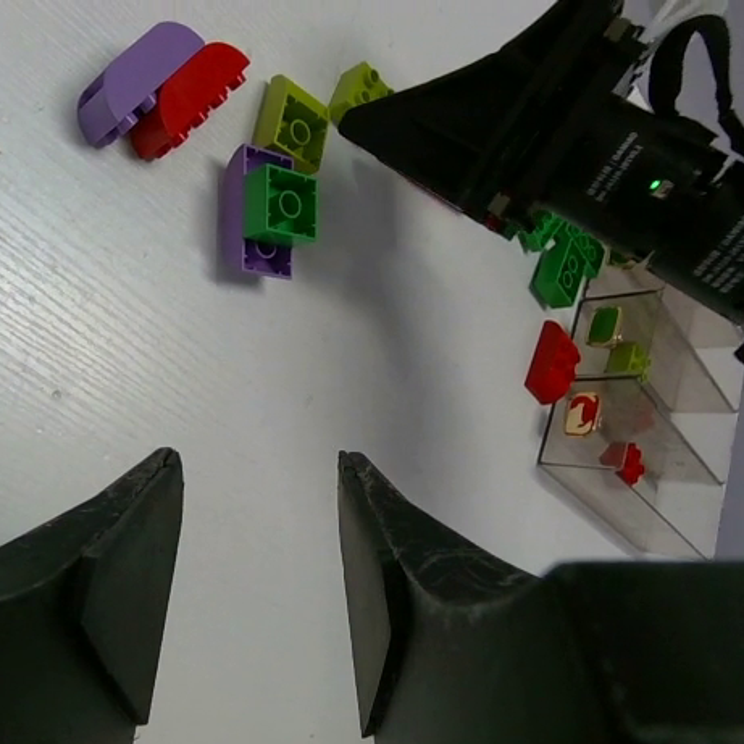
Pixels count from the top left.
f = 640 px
With y measured upward from the image's bottom edge, is the y of the square green brick seen at (281, 197) less than the y of the red lego seen at (202, 84)? -> Yes
If each object's y is its pixel distance from the top edge of the image, which is farther from zero, the red lego seen at (202, 84) or the square green brick seen at (281, 197)? -> The square green brick
